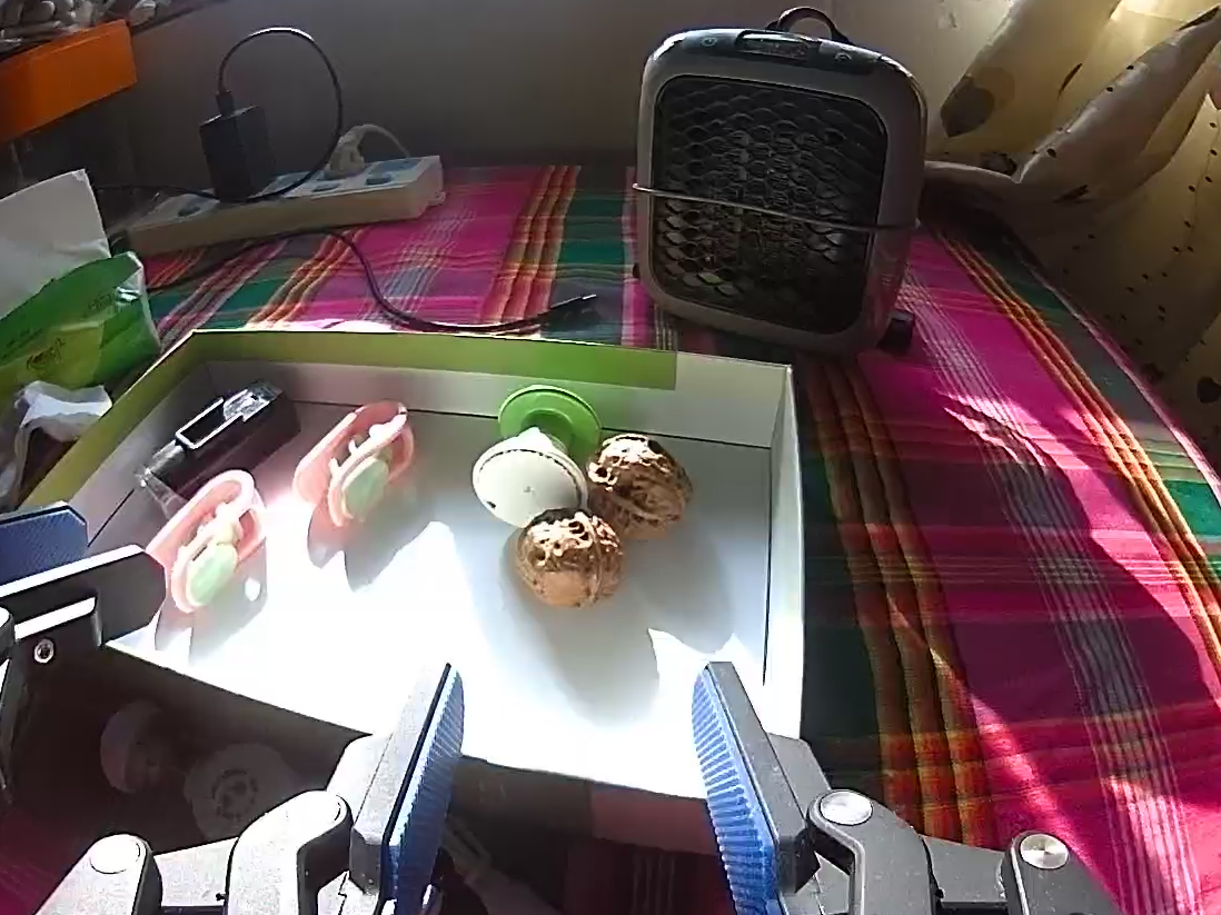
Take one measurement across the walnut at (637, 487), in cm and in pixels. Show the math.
Physical size ~ 3.0 cm
Endpoints: (599, 449), (673, 523)
Size in the image = sqrt((673 - 599)**2 + (523 - 449)**2) = 105 px
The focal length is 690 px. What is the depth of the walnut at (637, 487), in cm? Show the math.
Depth = focal length * physical size / size in the image = 690 * 3.0 / 105 = 19.7 cm
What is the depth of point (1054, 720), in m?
0.152
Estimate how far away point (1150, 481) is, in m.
0.218
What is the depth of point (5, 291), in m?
0.264
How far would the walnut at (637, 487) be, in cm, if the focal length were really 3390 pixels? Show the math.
Depth = focal length * physical size / size in the image = 3390 * 3.0 / 105 = 96.9 cm
